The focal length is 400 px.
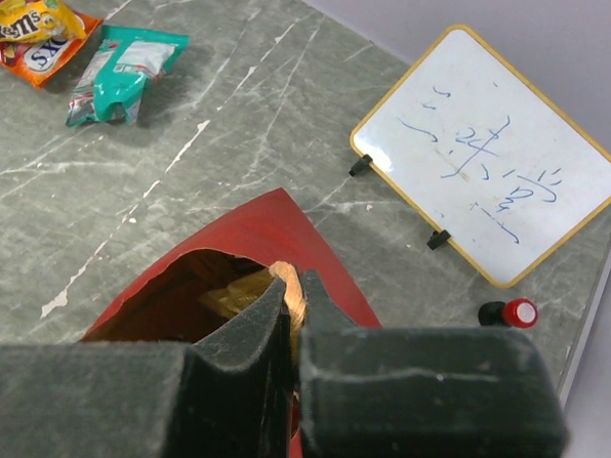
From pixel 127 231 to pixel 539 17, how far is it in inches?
22.86

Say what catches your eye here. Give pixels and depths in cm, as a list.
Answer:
- red-capped marker [511, 313]: 47.8 cm

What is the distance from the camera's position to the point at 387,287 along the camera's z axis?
0.537 meters

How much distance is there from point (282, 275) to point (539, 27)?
53.9 cm

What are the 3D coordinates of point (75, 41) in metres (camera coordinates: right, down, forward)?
(-0.318, -0.259, 0.557)

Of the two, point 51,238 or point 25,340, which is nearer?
point 25,340

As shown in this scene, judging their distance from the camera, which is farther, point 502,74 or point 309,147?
point 309,147

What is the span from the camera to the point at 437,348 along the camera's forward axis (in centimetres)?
3.3

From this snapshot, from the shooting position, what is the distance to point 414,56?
0.639m

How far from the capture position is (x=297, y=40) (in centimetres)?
63.6

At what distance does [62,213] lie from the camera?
1.690 feet

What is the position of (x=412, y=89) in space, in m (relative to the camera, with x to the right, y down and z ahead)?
(0.142, -0.185, 0.527)

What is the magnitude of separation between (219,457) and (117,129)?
1.941ft

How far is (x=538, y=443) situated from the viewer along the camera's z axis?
0.093ft

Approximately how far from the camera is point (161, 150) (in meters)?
0.555

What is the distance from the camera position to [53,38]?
1.782 feet

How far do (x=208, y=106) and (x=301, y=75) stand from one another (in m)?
0.151
